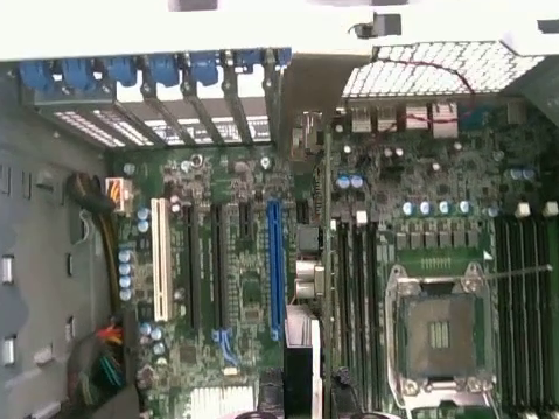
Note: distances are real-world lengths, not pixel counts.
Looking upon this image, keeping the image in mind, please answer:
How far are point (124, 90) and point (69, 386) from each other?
0.559 feet

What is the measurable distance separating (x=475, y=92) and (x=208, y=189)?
193 mm

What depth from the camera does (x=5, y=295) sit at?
21.4cm

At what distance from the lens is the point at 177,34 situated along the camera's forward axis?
0.630 ft

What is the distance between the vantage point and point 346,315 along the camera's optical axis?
0.323 m

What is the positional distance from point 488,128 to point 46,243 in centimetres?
30.5

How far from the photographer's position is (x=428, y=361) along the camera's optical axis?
0.322 m

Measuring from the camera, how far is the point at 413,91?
29.5 cm

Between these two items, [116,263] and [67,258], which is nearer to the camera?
[67,258]

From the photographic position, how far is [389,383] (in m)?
0.321

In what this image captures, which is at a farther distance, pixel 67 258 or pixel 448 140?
pixel 448 140

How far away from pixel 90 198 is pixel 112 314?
0.302 feet

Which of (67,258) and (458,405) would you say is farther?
(458,405)

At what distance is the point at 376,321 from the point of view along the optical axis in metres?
0.323

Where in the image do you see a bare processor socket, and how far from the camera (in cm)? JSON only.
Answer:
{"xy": [442, 334], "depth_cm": 32.5}

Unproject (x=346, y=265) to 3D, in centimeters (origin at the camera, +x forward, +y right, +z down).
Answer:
(32.9, 4.8, 4.1)

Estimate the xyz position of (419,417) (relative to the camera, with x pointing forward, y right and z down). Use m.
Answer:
(0.318, 0.101, 0.149)

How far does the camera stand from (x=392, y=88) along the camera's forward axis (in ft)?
0.947
